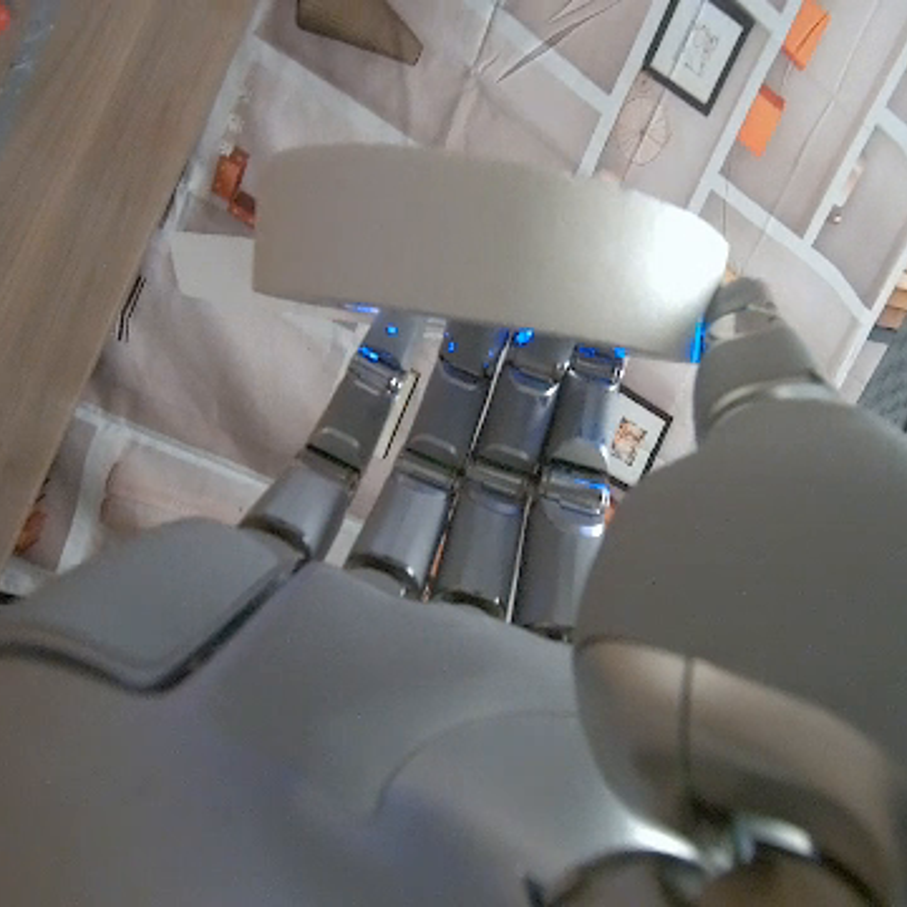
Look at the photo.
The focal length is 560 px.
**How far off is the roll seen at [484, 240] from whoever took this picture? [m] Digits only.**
0.092

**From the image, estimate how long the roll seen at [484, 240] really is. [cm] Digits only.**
8.9

